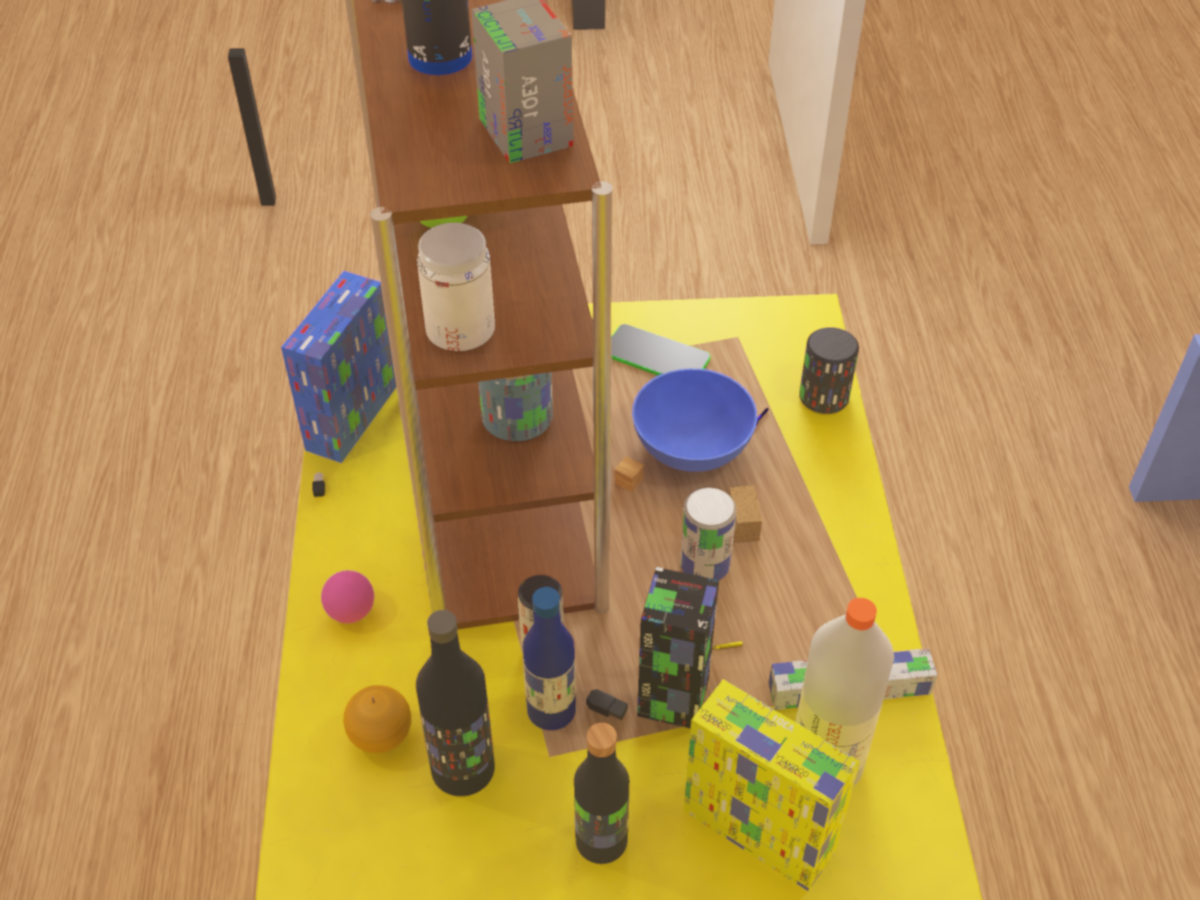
the spot at (450, 295) or the can at (708, 533) in front = the spot at (450, 295)
the spot at (513, 606) z distance from camera = 1.83 metres
the spot at (371, 260) behind the box at (676, 646) (depth) = 1.59 metres
depth of the spot at (373, 498) = 1.97 metres
viewer distance to the spot at (822, 663) = 1.51 metres
farther from lens, the spot at (831, 280) or the spot at (173, 726) = the spot at (831, 280)
true distance the spot at (822, 663) to the can at (708, 533) = 0.32 metres
